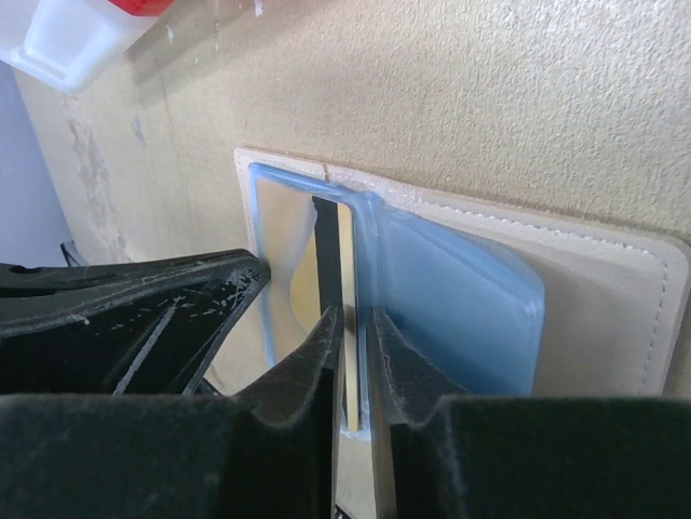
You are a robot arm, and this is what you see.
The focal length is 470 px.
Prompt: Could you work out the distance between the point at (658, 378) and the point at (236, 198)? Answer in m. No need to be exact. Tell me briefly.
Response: 0.17m

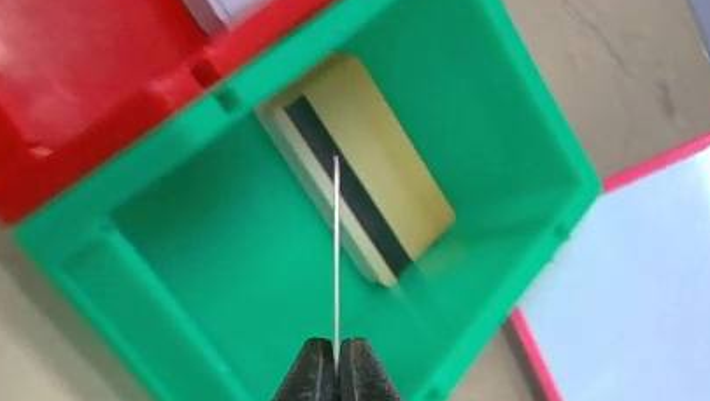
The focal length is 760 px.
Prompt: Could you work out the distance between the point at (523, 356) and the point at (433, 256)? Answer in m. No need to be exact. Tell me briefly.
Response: 0.09m

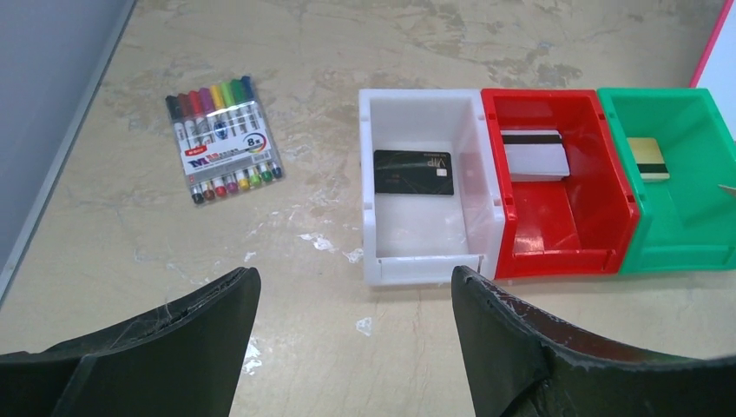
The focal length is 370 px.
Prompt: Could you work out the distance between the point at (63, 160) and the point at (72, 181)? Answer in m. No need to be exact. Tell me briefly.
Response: 0.05m

